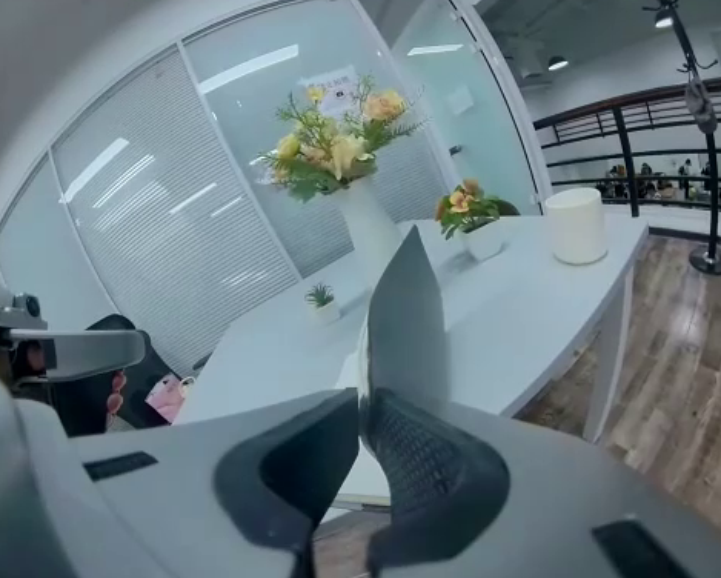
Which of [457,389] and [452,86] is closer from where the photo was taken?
[457,389]

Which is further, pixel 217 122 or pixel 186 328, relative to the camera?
pixel 186 328

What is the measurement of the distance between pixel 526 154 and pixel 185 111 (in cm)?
240.6

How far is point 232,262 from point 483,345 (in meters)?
1.237

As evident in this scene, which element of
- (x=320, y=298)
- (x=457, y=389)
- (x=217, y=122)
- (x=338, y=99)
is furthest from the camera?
(x=338, y=99)

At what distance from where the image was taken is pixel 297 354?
0.461 m

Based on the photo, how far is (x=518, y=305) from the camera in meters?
0.270

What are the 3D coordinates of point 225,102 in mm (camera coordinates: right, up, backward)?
(-743, 987, -932)

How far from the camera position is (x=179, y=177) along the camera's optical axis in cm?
97.0

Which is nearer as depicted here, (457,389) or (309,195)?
(457,389)

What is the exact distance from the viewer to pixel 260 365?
0.497 meters

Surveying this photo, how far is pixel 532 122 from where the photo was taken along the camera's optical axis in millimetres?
1381

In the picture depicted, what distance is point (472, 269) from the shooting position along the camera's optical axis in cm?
41.0

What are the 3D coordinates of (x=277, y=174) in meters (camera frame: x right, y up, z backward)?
(-0.119, 0.161, -0.298)

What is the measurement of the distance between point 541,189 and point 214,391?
2.423 meters

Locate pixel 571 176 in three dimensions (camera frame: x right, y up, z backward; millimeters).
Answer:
(2030, 1073, -1591)

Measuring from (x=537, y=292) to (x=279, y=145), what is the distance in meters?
0.410

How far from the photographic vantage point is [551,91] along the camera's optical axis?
2.557 m

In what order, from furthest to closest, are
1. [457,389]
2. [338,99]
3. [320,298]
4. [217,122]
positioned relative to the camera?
[338,99] > [217,122] > [320,298] > [457,389]

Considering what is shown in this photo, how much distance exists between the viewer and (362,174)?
0.314 meters

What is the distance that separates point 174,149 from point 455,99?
2224 mm

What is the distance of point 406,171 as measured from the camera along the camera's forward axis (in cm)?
128.6

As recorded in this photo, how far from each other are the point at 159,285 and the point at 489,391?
4.985 ft
